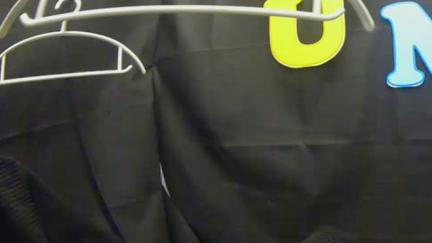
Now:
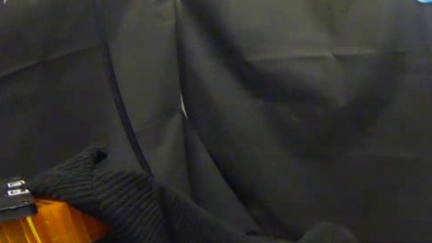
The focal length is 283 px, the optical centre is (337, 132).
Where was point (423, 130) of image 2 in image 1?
[395, 215]
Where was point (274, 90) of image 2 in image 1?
[250, 175]
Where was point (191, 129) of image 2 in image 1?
[173, 205]
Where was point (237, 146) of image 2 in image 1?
[217, 224]
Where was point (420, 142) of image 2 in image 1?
[392, 226]
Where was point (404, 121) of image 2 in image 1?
[375, 208]
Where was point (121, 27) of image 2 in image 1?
[101, 104]
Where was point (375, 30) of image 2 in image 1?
[346, 119]
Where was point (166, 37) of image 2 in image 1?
[146, 114]
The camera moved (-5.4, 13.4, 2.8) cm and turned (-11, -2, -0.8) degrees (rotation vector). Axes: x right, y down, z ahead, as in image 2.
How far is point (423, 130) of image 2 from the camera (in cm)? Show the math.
Same point in image 1: (395, 215)
Lens distortion: too large to triangulate
Depth ≈ 81.6 cm
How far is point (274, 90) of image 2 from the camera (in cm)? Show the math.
Same point in image 1: (250, 175)
Lens distortion: too large to triangulate
Depth ≈ 87.1 cm
